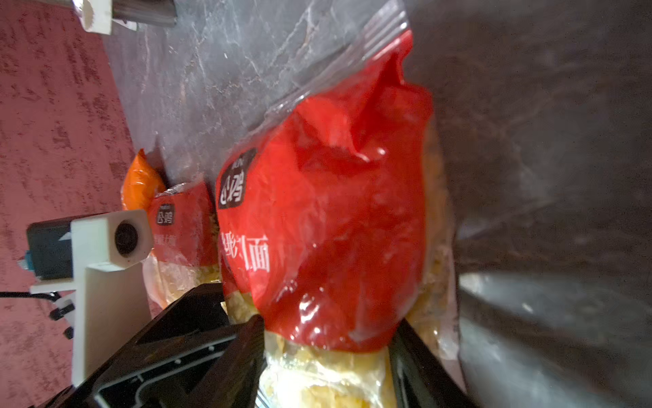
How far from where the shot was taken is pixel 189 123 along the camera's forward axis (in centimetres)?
25.5

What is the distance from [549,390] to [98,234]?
0.695 feet

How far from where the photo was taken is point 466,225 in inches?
3.37

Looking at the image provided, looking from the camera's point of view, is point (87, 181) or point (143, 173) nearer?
point (143, 173)

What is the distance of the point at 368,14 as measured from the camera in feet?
0.302

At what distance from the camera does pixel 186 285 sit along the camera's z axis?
0.891 ft

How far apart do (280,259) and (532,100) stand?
0.090 meters

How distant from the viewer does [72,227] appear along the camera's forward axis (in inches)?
4.68

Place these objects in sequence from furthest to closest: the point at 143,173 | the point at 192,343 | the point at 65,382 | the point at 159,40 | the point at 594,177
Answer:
the point at 65,382 → the point at 143,173 → the point at 159,40 → the point at 192,343 → the point at 594,177

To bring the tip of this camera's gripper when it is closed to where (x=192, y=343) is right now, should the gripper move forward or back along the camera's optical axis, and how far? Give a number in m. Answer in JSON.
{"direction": "forward", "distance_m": 0.019}

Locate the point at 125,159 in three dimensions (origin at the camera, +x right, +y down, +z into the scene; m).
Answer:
(-0.478, -0.087, 0.557)

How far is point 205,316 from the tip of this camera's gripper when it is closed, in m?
0.124

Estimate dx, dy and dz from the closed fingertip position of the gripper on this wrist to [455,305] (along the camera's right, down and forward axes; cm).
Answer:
(5.6, -0.9, 0.0)

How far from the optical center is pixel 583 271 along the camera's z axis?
67 mm

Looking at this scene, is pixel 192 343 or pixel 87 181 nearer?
pixel 192 343

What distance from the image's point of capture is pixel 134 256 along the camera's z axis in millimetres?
147

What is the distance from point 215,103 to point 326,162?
0.560 feet

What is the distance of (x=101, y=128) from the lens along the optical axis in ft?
1.723

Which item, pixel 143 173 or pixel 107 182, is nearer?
pixel 143 173

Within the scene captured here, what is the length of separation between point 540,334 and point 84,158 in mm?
749

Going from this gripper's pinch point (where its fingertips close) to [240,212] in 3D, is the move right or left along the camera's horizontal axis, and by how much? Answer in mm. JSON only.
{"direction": "left", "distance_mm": 33}

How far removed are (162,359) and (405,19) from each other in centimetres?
17.0

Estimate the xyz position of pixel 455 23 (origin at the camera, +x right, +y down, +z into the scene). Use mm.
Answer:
(43, -53, 74)

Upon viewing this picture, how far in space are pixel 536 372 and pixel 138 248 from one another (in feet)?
0.692

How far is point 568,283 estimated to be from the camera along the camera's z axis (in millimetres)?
70

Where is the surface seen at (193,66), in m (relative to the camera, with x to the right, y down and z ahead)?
(-0.119, -0.115, 0.213)

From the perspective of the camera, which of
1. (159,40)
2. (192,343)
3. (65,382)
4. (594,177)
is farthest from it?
(65,382)
